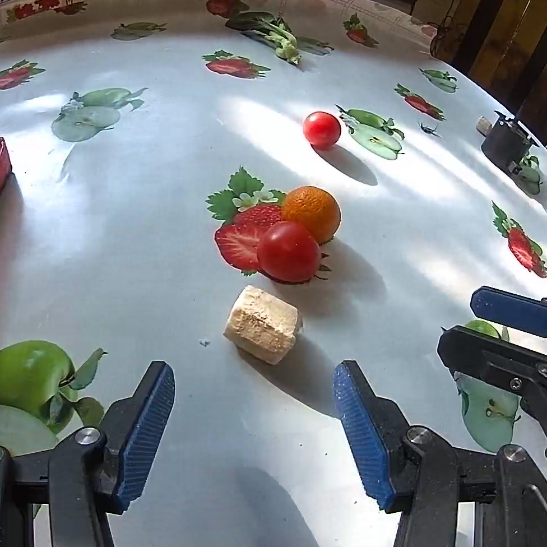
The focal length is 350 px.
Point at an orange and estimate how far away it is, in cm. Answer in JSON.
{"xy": [309, 205], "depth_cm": 18.6}
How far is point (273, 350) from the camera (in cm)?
14.6
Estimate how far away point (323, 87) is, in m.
0.35
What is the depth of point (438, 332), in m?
0.19
